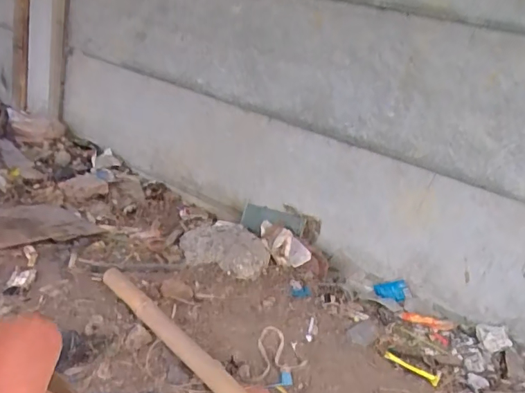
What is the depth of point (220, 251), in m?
1.389
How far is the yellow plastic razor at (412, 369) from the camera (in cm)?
115.8
